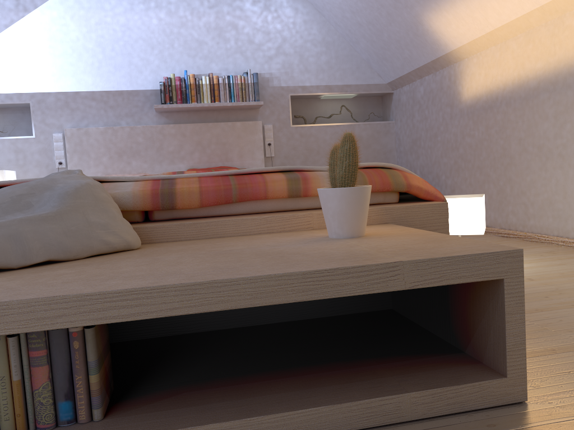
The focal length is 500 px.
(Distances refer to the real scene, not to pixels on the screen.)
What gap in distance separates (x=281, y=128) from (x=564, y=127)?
246 centimetres

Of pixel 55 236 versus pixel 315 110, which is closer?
pixel 55 236

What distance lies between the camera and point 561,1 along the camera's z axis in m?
2.56

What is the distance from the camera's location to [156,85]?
4312 mm

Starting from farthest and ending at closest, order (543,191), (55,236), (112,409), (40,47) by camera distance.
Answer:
1. (40,47)
2. (543,191)
3. (55,236)
4. (112,409)

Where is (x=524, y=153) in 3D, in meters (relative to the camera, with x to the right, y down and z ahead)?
(1.43, -0.37, 3.00)

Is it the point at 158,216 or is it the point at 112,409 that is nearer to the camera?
the point at 112,409

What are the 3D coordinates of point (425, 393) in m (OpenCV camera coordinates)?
(0.26, 0.34, 0.93)

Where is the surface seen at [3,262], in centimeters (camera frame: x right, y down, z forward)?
(-61, 10, 107)

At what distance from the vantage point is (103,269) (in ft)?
3.36

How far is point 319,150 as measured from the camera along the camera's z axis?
4.64 meters

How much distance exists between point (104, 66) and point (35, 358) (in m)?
3.85

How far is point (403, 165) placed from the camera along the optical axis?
4.66m

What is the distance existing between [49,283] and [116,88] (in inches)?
145

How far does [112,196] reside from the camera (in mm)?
1489

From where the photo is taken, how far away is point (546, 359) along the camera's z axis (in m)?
1.18

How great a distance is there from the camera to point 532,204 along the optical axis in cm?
297

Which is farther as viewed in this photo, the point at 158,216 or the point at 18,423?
the point at 158,216

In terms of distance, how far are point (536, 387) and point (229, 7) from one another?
4143 mm

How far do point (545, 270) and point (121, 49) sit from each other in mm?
3668

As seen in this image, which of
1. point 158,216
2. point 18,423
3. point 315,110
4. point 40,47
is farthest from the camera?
point 315,110

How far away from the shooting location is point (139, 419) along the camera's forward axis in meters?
0.89

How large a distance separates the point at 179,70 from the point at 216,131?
2.05 feet
